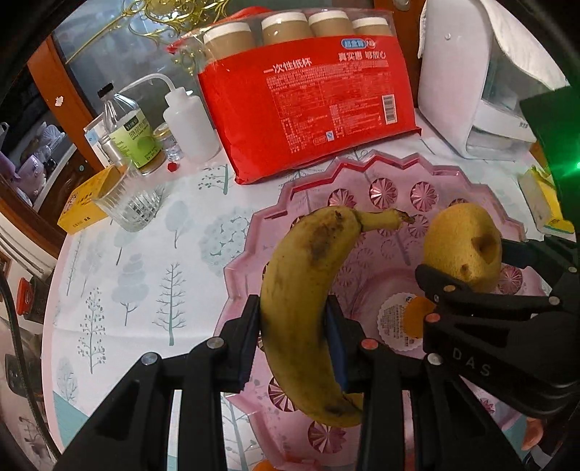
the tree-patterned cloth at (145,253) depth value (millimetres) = 255
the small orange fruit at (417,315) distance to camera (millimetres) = 146
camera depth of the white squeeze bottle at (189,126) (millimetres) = 273
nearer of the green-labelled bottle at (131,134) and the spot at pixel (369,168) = spot at pixel (369,168)
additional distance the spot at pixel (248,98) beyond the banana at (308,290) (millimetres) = 90
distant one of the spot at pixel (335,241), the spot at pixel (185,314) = spot at pixel (185,314)
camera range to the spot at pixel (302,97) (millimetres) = 204
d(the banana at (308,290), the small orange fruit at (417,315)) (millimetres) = 106
